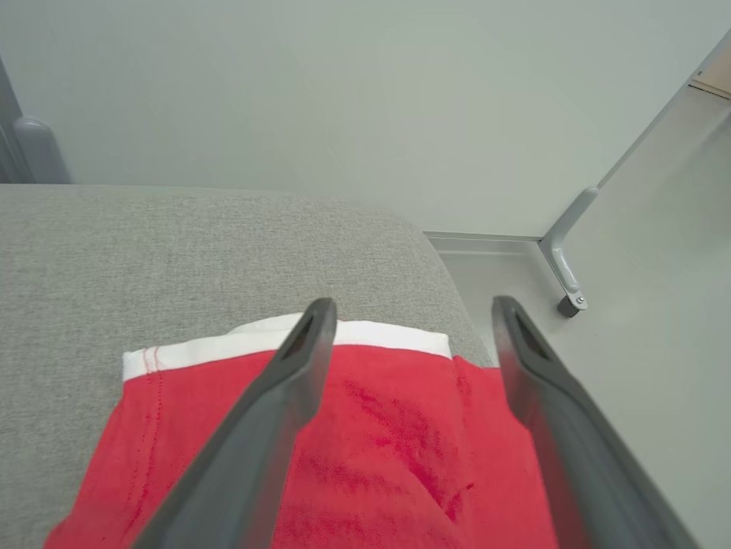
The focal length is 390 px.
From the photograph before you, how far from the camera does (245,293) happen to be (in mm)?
272

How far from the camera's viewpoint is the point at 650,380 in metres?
0.82

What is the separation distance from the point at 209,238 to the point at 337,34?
0.34 m

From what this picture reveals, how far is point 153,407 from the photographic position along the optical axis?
172 mm

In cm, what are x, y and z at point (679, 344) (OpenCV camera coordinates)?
(79.0, 17.7, 90.4)

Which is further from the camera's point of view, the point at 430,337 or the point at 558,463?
the point at 430,337

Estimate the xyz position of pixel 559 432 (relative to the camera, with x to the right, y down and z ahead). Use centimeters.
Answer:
(3.5, 2.8, 6.6)

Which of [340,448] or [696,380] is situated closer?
[340,448]

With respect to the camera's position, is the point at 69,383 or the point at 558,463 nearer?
the point at 558,463

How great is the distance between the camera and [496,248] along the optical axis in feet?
3.29

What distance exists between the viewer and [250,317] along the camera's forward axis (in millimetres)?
260

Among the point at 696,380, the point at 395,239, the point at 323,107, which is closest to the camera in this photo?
the point at 395,239

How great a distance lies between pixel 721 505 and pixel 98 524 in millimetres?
1002

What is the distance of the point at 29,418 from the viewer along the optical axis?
19.2 centimetres

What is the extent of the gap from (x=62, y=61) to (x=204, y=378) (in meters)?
0.48

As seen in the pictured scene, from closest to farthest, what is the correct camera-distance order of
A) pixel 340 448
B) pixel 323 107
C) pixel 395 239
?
pixel 340 448, pixel 395 239, pixel 323 107

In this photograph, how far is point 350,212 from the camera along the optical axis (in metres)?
0.37

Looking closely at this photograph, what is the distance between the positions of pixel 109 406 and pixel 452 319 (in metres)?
0.23

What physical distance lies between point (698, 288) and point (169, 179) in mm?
1379

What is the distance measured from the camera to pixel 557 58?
553 mm

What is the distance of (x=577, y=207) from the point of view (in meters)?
0.83

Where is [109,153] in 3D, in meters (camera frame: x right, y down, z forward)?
(-0.349, -0.166, 0.550)

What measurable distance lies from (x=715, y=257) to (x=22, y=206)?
167.2 centimetres
